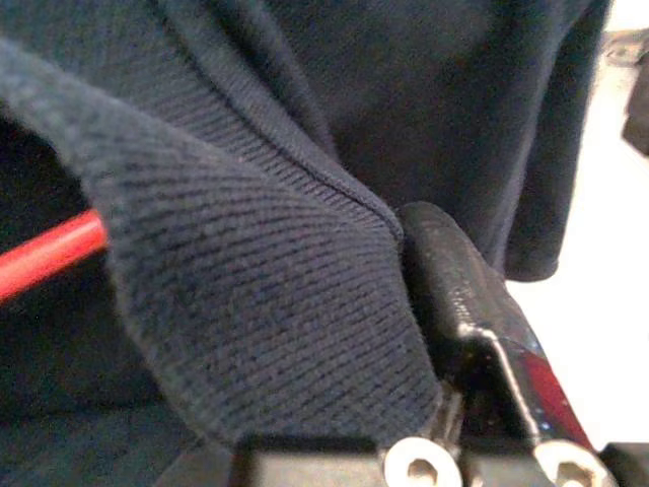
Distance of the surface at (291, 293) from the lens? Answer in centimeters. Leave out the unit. 6
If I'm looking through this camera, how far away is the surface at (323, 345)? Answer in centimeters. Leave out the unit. 6
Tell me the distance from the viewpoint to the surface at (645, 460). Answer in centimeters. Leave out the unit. 6
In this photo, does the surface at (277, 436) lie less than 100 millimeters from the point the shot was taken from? yes
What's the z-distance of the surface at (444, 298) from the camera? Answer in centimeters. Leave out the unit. 6
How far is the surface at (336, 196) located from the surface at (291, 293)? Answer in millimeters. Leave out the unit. 19
